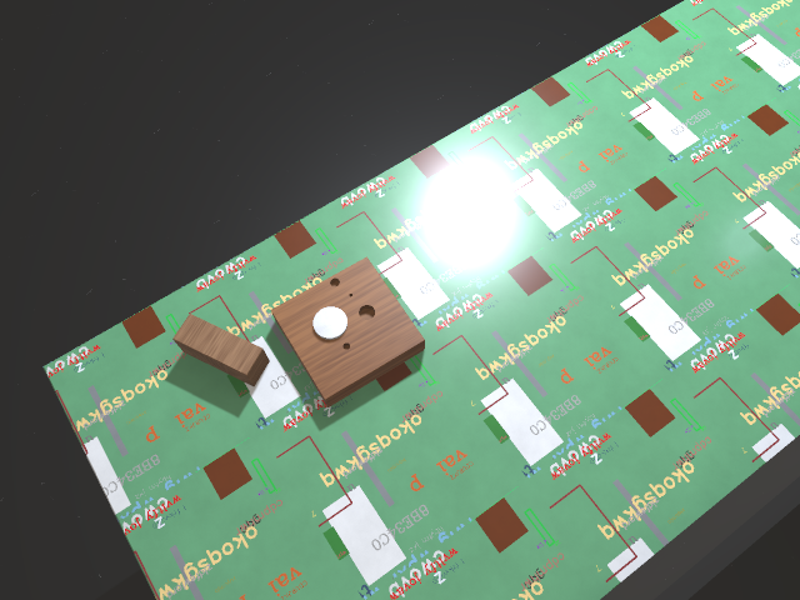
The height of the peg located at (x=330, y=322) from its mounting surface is 0.007 m.
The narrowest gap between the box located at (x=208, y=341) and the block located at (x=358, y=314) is 0.041 m.
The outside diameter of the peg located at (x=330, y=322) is 0.054 m.
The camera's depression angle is 65°.
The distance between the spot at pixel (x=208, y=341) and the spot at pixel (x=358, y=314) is 0.234 m.
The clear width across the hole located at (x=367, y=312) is 0.026 m.
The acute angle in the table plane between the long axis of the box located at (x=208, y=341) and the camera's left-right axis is 26°.
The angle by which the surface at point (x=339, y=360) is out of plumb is 90°.
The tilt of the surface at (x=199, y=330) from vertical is 90°.
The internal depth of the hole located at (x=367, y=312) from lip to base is 0.014 m.
